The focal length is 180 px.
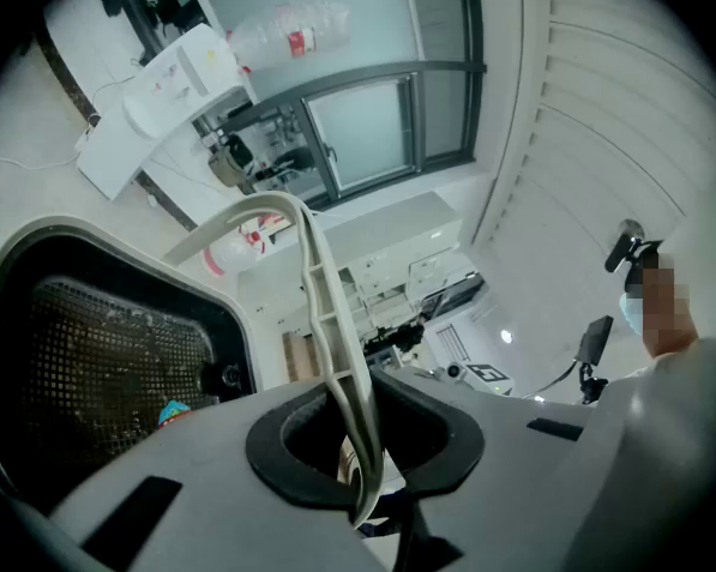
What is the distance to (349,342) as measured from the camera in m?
0.085

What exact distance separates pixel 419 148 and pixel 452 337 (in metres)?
4.607

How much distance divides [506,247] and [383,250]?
1.616 metres

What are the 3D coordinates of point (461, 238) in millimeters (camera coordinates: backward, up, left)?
(-1915, 555, -1202)

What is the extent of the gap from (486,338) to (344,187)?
16.436 ft

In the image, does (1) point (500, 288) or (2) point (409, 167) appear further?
(1) point (500, 288)

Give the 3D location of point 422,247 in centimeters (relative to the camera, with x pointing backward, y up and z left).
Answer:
(-125.4, 27.7, -46.8)

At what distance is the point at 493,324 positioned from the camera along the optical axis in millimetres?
3887

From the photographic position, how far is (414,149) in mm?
1235

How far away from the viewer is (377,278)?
140.4 centimetres

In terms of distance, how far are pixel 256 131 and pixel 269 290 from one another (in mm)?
1232

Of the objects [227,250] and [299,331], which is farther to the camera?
[299,331]

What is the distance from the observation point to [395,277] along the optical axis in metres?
1.468

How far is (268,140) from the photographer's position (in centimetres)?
107.6

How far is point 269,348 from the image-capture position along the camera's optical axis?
1446mm

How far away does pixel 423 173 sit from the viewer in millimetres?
1391

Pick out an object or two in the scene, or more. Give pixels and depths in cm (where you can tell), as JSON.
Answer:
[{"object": "handle", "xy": [326, 301], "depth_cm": 9.4}, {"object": "container", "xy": [112, 338]}]
